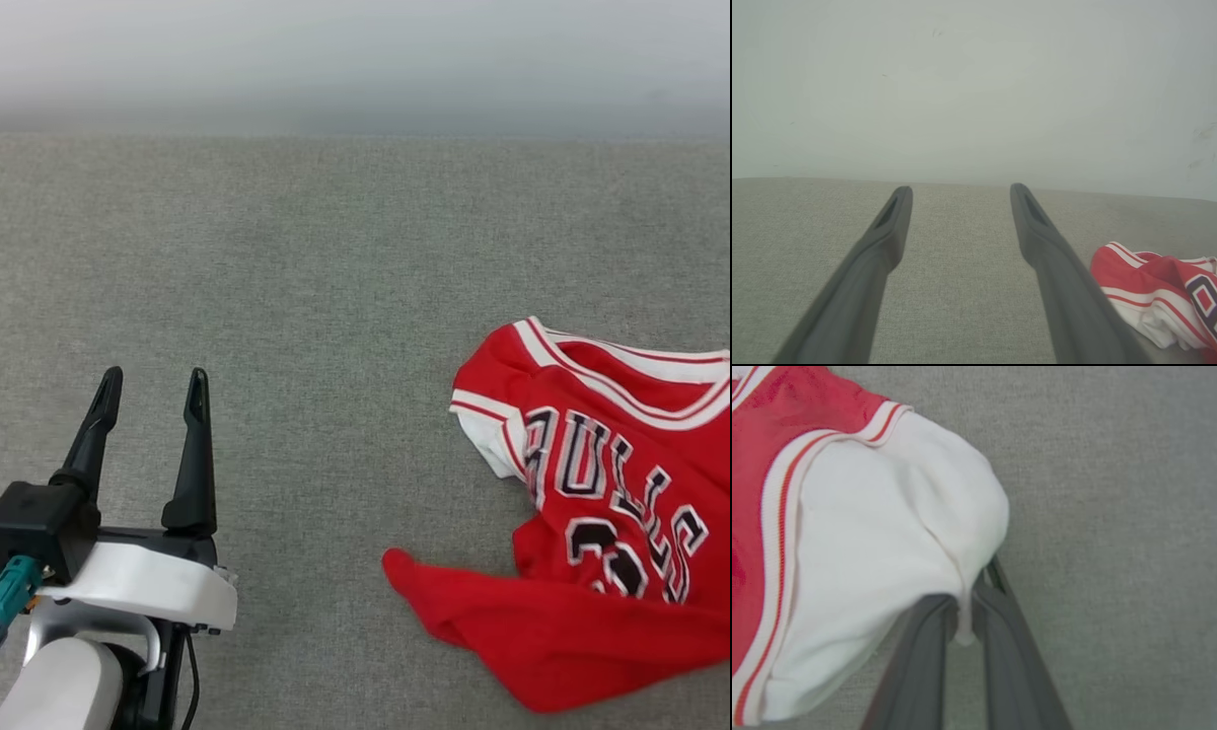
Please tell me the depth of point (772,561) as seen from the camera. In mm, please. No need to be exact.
Estimated at 143 mm.

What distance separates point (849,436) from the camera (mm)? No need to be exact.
That's 152 mm.

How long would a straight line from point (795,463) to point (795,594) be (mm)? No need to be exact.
Looks like 61 mm.

